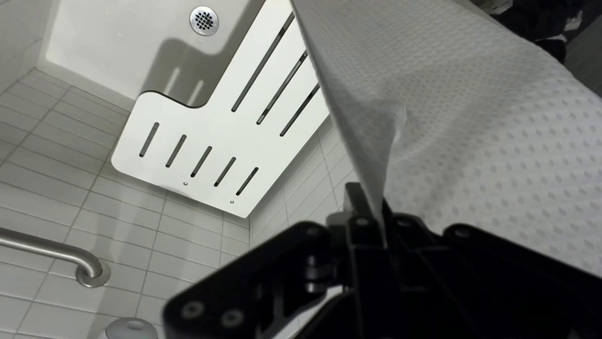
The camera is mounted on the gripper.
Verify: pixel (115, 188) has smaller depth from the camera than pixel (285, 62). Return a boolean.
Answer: False
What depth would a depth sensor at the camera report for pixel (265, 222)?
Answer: 1322 millimetres
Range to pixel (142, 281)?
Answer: 1025 millimetres
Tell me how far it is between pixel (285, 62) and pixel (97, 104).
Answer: 896 millimetres
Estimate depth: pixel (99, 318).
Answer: 898 millimetres
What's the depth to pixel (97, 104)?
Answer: 1427 millimetres
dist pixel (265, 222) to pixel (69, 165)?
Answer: 691 millimetres
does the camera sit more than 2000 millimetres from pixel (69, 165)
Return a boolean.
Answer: False
